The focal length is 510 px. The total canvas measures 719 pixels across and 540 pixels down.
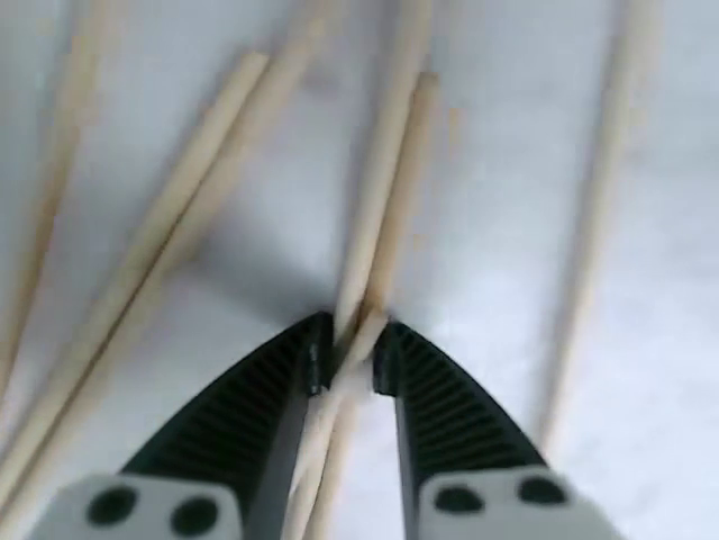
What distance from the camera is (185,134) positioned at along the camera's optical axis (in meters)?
0.13

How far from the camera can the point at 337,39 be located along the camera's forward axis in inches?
4.74

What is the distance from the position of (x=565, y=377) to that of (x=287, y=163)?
0.340 ft

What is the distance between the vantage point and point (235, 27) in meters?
0.12

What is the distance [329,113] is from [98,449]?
0.409 ft

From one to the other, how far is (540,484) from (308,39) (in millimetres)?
105

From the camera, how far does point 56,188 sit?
13.2cm

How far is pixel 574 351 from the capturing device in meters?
0.15

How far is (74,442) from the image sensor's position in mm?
157

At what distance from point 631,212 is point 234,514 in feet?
0.40

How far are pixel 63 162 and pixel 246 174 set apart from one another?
4.6 cm

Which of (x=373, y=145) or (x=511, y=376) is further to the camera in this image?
(x=511, y=376)

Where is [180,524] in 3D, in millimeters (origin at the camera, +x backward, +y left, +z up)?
(-71, 26, -35)

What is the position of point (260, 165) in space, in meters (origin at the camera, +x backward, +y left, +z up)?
(-0.131, 0.028, 0.027)

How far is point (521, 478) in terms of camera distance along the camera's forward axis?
7.9cm

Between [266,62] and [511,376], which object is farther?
[511,376]

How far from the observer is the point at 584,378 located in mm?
155

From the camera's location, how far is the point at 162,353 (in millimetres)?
149

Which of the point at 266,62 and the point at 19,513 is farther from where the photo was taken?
the point at 19,513

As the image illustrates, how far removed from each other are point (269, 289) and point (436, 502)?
0.08 meters

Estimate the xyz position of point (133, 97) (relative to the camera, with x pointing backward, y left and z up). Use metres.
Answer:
(-0.124, 0.058, 0.042)
